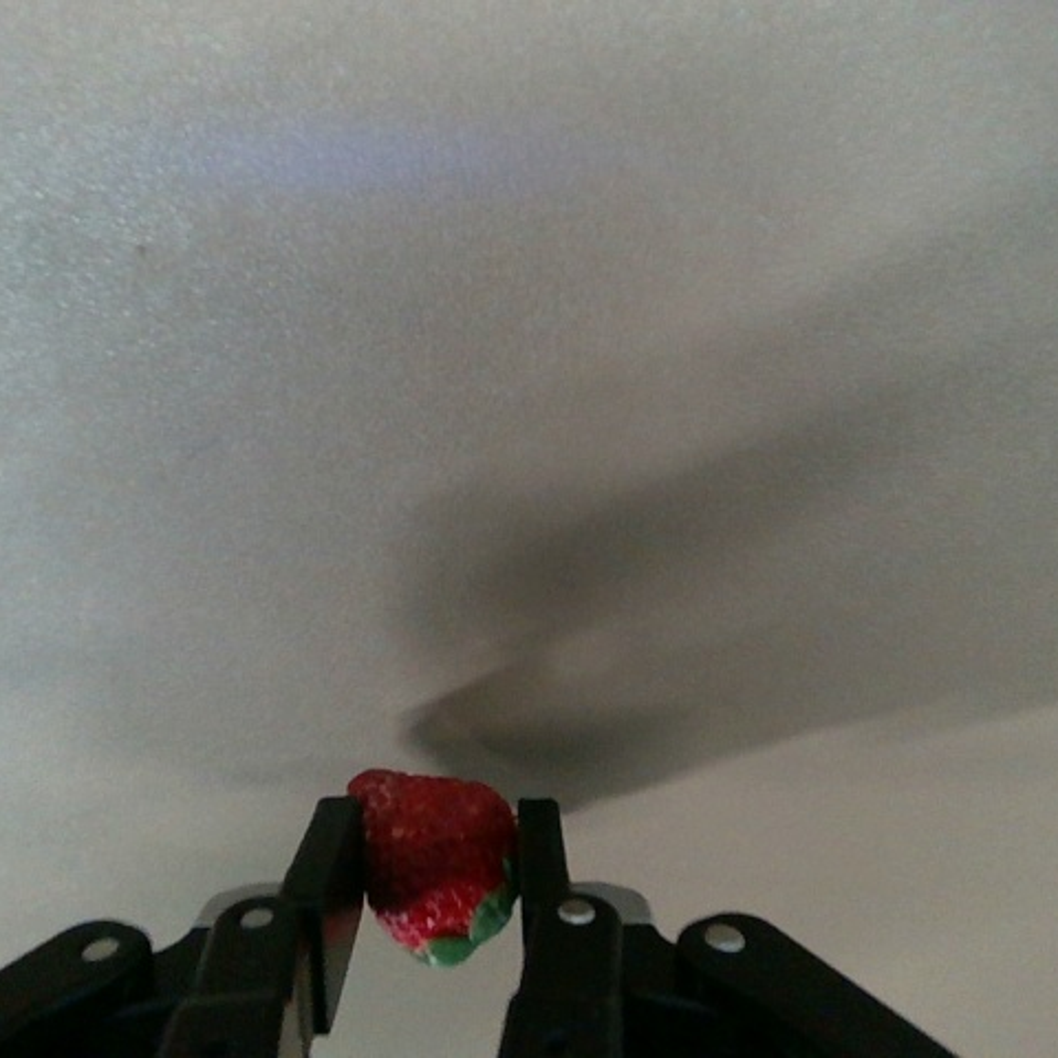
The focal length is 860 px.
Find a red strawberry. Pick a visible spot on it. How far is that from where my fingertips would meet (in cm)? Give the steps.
Where the fingertips would meet: pixel (438, 843), depth ≈ 16.4 cm
Red strawberry: pixel (441, 836), depth ≈ 14.9 cm
Ahead = object depth - fingertip depth = 14.9 - 16.4 = -1.5 cm
Right of the fingertips ≈ 0.2 cm
Down from the fingertips ≈ -0.6 cm
Total distance = sqrt(ahead^2 + right^2 + down^2) = sqrt((-1.5)^2 + 0.2^2 + (-0.6)^2) = 1.6 cm
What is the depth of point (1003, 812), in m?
0.168
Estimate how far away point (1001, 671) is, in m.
0.150
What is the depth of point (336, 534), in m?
0.150
